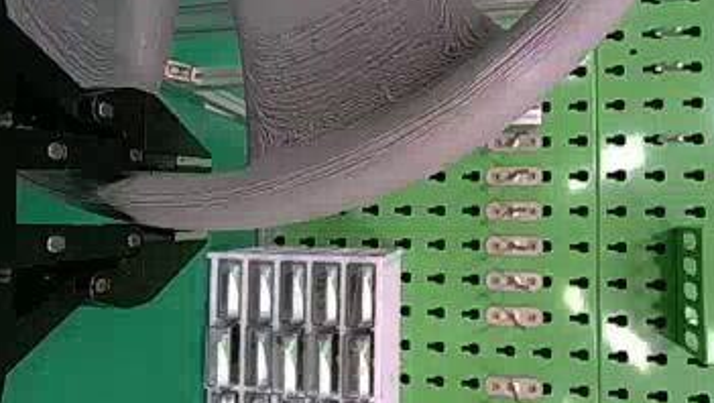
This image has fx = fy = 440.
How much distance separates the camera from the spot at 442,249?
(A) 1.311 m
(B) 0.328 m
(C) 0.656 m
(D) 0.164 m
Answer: C
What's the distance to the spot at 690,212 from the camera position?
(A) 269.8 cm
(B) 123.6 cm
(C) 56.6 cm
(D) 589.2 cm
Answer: C
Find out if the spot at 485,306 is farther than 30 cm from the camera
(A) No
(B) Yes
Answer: B
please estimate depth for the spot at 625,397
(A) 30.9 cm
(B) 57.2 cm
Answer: B
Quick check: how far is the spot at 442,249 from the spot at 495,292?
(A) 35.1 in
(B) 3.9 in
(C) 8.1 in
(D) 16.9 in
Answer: B
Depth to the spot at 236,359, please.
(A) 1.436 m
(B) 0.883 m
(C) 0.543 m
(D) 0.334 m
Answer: C
